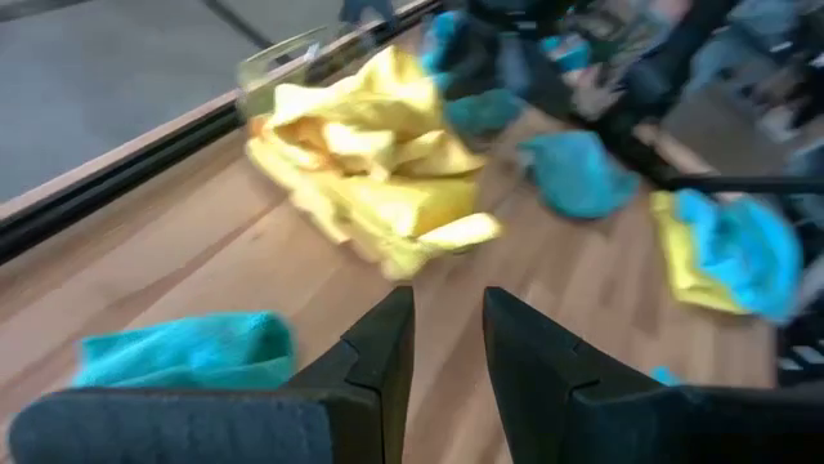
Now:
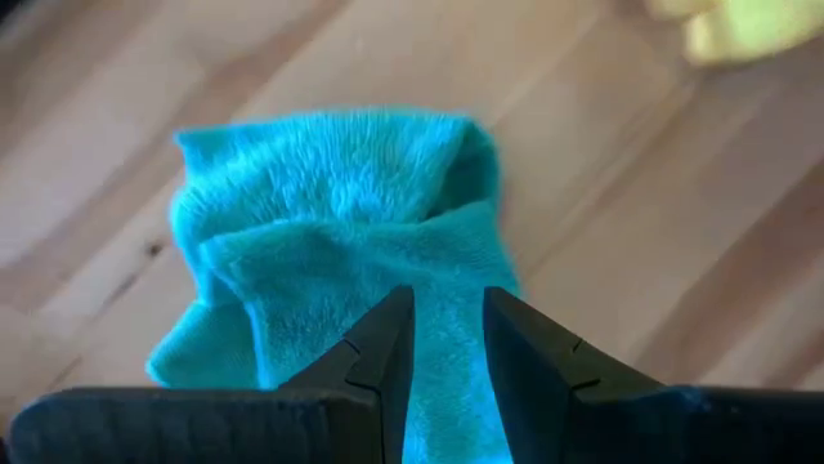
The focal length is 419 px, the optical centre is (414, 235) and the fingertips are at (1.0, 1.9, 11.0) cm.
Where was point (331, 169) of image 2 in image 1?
[190, 344]
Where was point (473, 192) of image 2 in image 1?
[279, 351]
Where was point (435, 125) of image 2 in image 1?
[252, 317]
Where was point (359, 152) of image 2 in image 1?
[208, 334]
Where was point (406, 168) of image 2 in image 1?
[235, 339]
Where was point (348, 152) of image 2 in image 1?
[201, 335]
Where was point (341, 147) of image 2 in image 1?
[197, 333]
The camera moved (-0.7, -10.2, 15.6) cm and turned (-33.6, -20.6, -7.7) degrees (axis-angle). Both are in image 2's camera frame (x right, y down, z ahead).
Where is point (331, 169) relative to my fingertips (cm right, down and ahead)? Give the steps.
Same point in image 1: (190, 344)
Lens distortion: small
With the camera's turn undone = (190, 344) rotated by (33.6, 20.6, 7.7) degrees = (362, 71)
Parallax in y = 71 - 169 = -98 px
Pixels from centre = 71 - 235 = -164 px
Depth = (focal length · move down - pixels from centre · move ahead) / parallax = (419 · (-10.2) - (-164) · 15.6) / (-98) = (-4273.8 - (-2558.4)) / (-98) = -1715.4 / (-98) = 17.5 cm
Right of the camera = (x - centre x) · depth / focal length = (331 - 414) · 17.5 / 419 = -3.5 cm
Down from the camera = (y - centre y) · depth / focal length = (169 - 235) · 17.5 / 419 = -2.8 cm
Offset = (right, down, depth) - fingertips = (-3.5, -2.8, 17.5) - (1.0, 1.9, 11.0) = (-4.5, -4.7, 6.5) cm
Would closing now pinch that exact spot? no
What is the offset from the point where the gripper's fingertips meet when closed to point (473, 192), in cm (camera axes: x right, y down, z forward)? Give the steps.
Same point in image 1: (279, 351)
Lens distortion: small
With the camera's turn undone = (279, 351) rotated by (33.6, 20.6, 7.7) degrees = (440, 88)
Parallax in y = 88 - 192 = -104 px
Pixels from centre = 88 - 235 = -147 px
Depth = (focal length · move down - pixels from centre · move ahead) / parallax = (419 · (-10.2) - (-147) · 15.6) / (-104) = (-4273.8 - (-2293.2)) / (-104) = -1980.6 / (-104) = 19.0 cm
Right of the camera = (x - centre x) · depth / focal length = (473 - 414) · 19.0 / 419 = 2.7 cm
Down from the camera = (y - centre y) · depth / focal length = (192 - 235) · 19.0 / 419 = -1.9 cm
Offset = (right, down, depth) - fingertips = (2.7, -1.9, 19.0) - (1.0, 1.9, 11.0) = (1.7, -3.8, 8.0) cm
Would closing now pinch that exact spot? no
